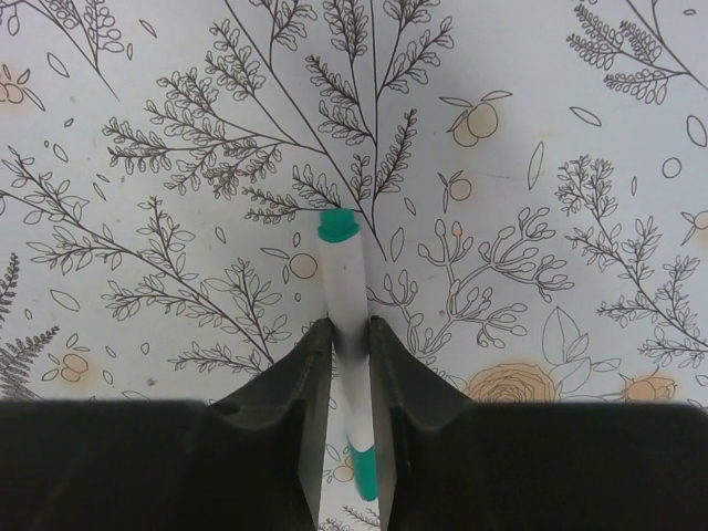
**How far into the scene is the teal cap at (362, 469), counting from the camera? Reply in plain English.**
The distance between the camera and the teal cap at (362, 469) comes out to 17.8 cm.

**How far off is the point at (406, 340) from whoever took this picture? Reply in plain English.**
The depth at the point at (406, 340) is 15.5 cm.

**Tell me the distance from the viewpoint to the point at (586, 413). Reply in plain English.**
The point at (586, 413) lies at roughly 3.4 cm from the camera.

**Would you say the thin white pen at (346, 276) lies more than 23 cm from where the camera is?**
No.

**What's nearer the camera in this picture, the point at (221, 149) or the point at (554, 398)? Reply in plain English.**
The point at (221, 149) and the point at (554, 398) differ in depth, and the closer of them is the point at (221, 149).

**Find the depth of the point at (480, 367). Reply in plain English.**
The point at (480, 367) has a depth from the camera of 16.1 cm.

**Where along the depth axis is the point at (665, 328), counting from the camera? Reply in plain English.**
The z-distance from the camera to the point at (665, 328) is 15.5 cm.

